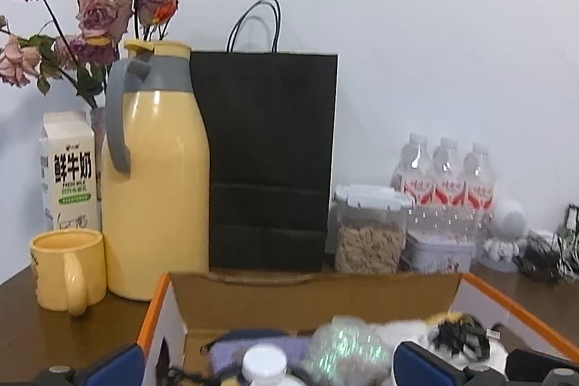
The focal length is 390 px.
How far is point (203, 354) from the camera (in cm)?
35.5
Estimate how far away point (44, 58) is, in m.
0.486
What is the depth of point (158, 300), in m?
0.304
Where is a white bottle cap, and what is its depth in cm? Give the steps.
Pixel: (265, 361)
Endpoints: (242, 363), (285, 368)
Size in the image = √((285 - 242)² + (368 - 363)²) = 43 px
Physical size ≈ 2.8 cm
Depth = focal length × physical size / size in the image = 390 × 2.8 / 43 = 25.4 cm
